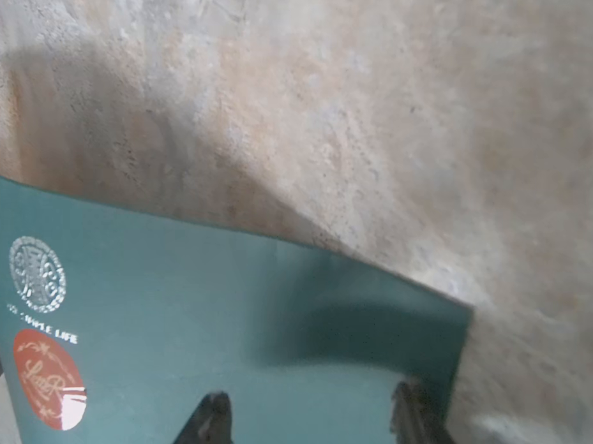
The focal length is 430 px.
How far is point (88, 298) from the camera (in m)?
0.141
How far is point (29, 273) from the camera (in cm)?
14.7
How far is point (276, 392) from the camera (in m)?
0.117
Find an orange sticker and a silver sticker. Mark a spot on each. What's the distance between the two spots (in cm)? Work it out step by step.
Orange sticker: pixel (49, 381), depth ≈ 16.3 cm
Silver sticker: pixel (36, 275), depth ≈ 14.6 cm
Gap across the image ≈ 4.2 cm
Depth gap = 16.3 − 14.6 = 1.7 cm
Total distance = √(gap across the image² + depth gap²) = √(4.2² + 1.7²) = 4.5 cm
